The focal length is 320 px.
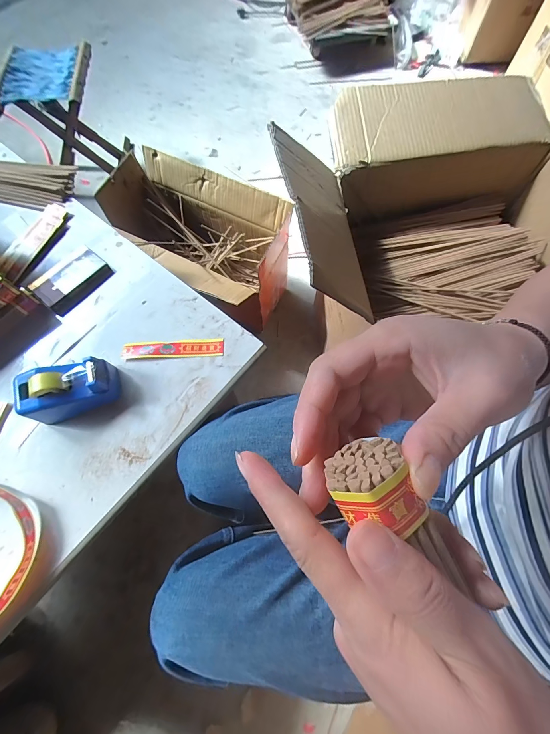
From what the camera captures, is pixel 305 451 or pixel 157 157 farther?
pixel 157 157

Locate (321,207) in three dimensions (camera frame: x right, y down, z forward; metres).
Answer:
(0.066, -0.225, 0.448)

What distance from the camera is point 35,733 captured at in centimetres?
58.9

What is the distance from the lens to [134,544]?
0.73 metres

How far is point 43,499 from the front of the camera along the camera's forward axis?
0.37 m

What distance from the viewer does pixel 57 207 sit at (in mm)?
517

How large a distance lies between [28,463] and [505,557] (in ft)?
1.69

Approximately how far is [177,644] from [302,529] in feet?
0.94

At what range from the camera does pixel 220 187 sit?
74.2 centimetres

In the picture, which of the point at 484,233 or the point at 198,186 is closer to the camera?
the point at 484,233

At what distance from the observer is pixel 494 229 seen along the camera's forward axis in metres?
0.65

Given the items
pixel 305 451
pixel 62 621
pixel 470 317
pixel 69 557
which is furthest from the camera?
pixel 62 621

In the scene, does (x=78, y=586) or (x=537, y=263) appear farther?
(x=78, y=586)

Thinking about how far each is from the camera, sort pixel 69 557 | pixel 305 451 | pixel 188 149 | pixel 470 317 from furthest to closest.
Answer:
pixel 188 149
pixel 470 317
pixel 69 557
pixel 305 451

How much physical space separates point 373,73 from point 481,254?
127.1cm

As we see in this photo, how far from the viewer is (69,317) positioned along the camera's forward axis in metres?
0.45

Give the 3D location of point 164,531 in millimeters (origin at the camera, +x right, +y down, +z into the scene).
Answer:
(-258, 383, 742)

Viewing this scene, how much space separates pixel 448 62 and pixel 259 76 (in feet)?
2.63

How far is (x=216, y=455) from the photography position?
14.24 inches

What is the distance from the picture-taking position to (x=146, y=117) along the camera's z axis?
1266 millimetres

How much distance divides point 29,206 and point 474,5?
1803 mm

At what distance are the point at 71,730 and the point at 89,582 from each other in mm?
241

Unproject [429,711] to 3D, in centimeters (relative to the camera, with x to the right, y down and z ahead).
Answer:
(4.9, 10.8, 10.0)
